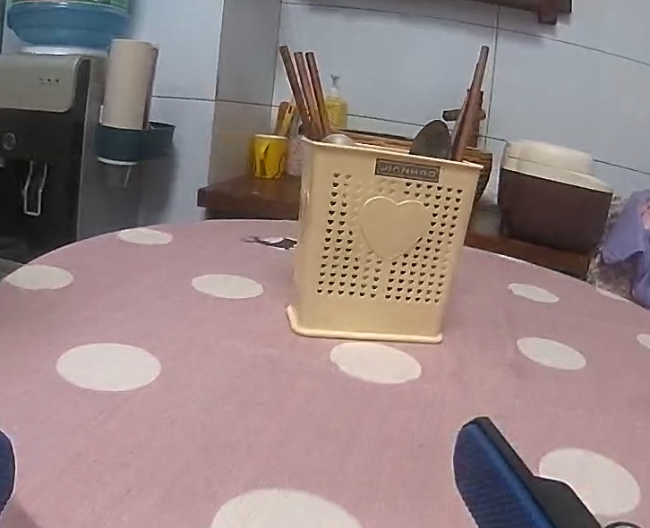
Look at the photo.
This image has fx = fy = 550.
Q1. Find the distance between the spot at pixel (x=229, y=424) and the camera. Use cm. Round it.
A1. approx. 31 cm

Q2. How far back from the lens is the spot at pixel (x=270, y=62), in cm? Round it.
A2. approx. 141 cm

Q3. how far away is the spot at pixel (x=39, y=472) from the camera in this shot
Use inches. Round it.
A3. approx. 9 in

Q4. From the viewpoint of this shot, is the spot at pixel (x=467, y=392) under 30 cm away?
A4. nope

